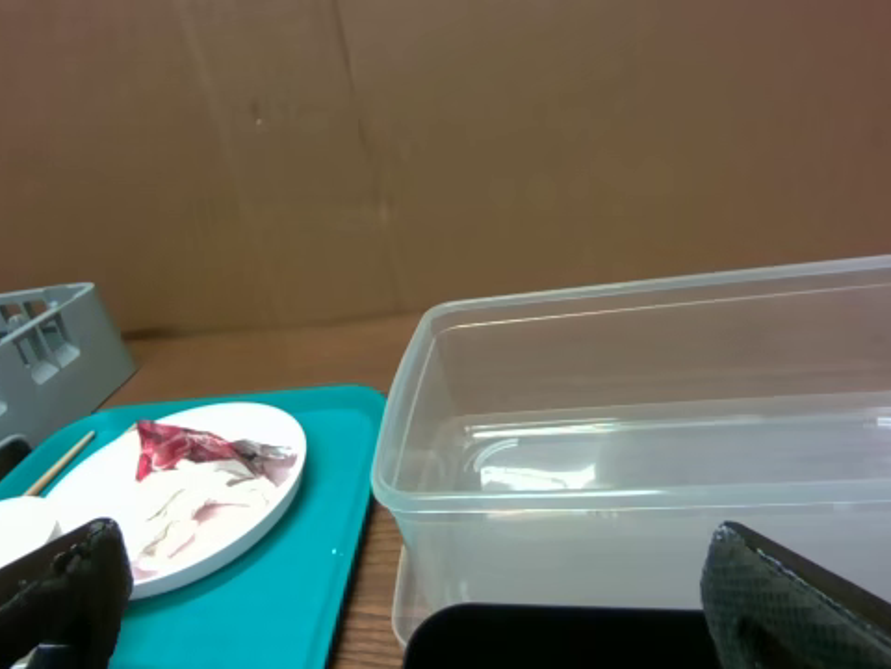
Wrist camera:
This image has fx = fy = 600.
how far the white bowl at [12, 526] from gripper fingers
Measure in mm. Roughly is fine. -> Straight-line range from the fingertips to the white bowl at [12, 526]: 295 millimetres.
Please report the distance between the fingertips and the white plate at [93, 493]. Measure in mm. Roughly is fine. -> Straight-line range from the fingertips to the white plate at [93, 493]: 417 millimetres.
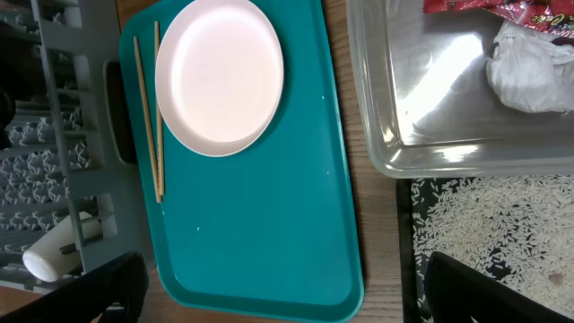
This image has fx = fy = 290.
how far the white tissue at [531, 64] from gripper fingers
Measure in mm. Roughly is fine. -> Straight-line range from the fingertips to the white tissue at [531, 64]: 232 millimetres.
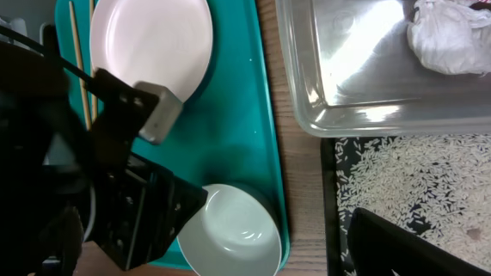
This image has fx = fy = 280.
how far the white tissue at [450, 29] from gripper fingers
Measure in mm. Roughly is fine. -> Straight-line range from the fingertips to the white tissue at [450, 29]: 231 millimetres.
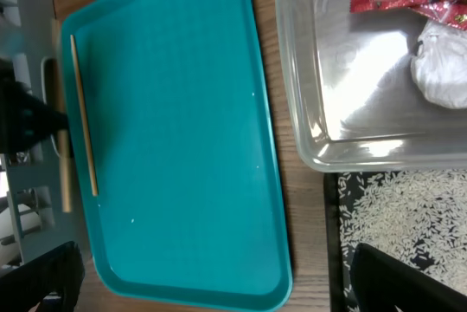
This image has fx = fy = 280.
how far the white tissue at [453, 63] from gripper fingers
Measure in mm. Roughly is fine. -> Straight-line range from the fingertips to the white tissue at [453, 63]: 231 millimetres.
